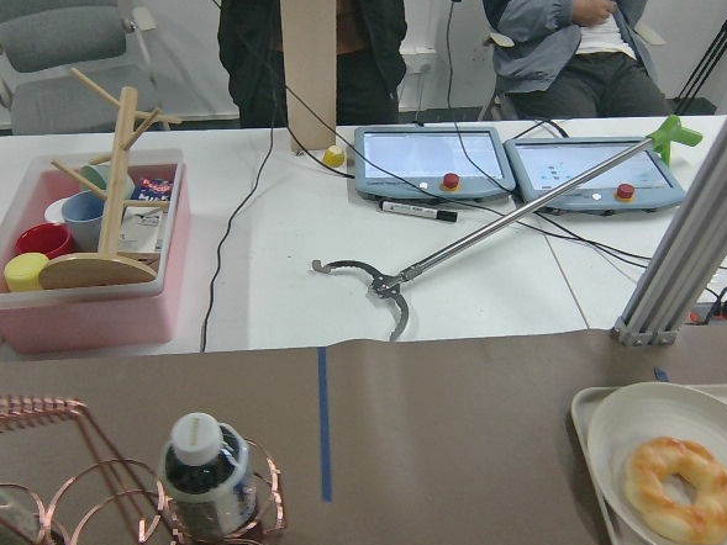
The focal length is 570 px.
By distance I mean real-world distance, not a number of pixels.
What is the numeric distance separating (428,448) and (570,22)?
5.575 feet

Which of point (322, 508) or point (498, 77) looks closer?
point (322, 508)

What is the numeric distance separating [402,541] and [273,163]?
819 millimetres

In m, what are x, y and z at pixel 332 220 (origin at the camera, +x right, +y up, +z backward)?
(-0.056, 0.095, -1.036)

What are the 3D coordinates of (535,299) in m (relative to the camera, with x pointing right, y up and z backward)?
(0.270, -0.042, -0.909)

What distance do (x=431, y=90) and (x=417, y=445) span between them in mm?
2226

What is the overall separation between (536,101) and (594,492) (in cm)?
152.9

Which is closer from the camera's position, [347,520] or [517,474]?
[347,520]

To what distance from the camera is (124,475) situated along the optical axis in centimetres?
57.4

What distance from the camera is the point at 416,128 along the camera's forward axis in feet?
3.97

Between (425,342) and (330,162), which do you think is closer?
(425,342)

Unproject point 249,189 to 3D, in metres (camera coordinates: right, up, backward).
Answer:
(-0.217, 0.159, -1.098)

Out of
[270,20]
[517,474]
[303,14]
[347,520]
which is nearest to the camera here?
[347,520]

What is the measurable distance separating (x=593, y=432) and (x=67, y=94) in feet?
6.81

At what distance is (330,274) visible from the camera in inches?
36.89

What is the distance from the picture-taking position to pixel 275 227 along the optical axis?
101.9 centimetres

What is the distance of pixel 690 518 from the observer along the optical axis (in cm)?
52.4

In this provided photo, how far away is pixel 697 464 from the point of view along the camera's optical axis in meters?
0.56

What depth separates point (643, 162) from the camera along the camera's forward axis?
1.14 metres

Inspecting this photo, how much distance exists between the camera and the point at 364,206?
3.502 ft

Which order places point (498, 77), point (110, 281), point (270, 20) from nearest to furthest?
point (110, 281) → point (270, 20) → point (498, 77)

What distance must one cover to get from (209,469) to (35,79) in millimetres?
2247

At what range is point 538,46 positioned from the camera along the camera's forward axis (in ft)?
6.19
